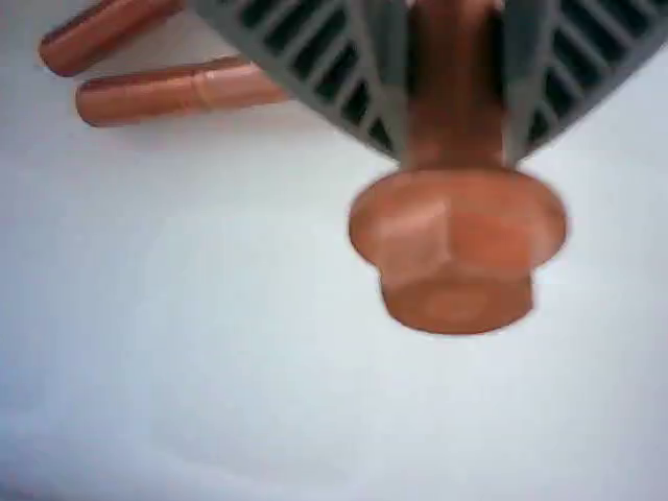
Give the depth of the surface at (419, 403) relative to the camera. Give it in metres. 0.20 metres.
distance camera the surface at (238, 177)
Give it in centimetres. 17 centimetres.
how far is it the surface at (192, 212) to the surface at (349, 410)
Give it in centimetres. 10 centimetres.
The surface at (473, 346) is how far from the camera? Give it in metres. 0.20 metres.
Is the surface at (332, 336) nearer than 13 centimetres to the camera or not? No.
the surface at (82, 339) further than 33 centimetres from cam No.
